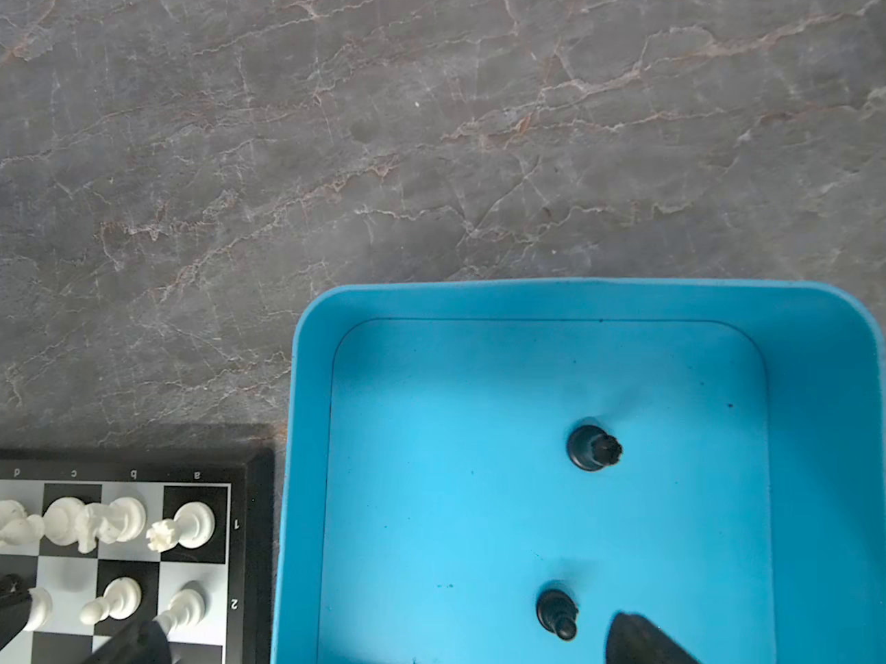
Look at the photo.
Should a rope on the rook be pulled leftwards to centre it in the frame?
Yes.

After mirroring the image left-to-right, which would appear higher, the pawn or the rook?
The rook.

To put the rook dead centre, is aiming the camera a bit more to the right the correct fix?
Yes.

